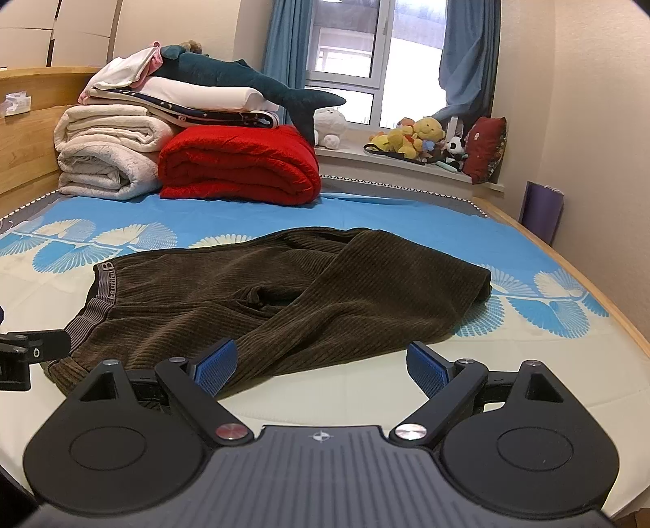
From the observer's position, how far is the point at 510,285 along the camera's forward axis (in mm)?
674

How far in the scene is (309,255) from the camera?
0.616m

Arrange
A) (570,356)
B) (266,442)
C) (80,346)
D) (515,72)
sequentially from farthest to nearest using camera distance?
1. (515,72)
2. (570,356)
3. (80,346)
4. (266,442)

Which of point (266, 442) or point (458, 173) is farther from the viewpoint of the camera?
point (458, 173)

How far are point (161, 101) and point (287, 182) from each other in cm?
60.3

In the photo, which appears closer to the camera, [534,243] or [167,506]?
[167,506]

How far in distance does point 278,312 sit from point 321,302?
0.069m

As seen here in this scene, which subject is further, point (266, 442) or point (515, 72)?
point (515, 72)

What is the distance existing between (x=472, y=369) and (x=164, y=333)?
1.259ft

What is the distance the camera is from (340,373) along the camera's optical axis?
386 mm

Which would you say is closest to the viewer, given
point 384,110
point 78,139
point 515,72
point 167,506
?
point 167,506

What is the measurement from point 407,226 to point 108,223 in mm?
943

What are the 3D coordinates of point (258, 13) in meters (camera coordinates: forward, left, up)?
(1.343, 0.389, 1.593)

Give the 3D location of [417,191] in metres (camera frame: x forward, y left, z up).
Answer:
(1.425, -0.470, 0.394)

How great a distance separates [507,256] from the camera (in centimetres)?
83.4

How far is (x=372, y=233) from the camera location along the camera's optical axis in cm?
54.3

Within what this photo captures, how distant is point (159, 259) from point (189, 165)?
49.8cm

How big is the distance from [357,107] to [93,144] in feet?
6.024

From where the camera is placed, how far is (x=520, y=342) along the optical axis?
0.475 meters

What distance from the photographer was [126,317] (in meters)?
0.399

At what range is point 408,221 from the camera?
100.4 cm

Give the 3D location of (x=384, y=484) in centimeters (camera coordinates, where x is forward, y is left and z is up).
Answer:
(4.2, -1.1, -3.6)

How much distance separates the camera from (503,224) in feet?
3.622
